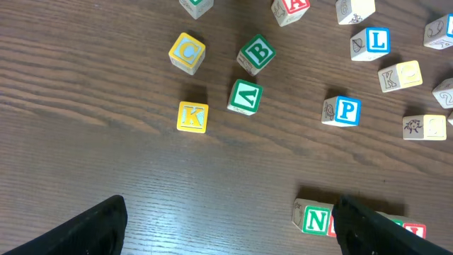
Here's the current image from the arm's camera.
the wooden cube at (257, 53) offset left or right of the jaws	1.3in right.
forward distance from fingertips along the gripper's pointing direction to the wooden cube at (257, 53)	7.5in.
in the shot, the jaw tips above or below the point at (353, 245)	Above.
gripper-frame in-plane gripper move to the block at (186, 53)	1.7in left; 1.4in up.
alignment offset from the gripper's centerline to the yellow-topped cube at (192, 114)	1.4in left; 0.8in down.
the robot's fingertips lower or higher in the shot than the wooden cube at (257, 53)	Lower.
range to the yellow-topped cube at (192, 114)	9.5in.
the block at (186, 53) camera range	9.6in.
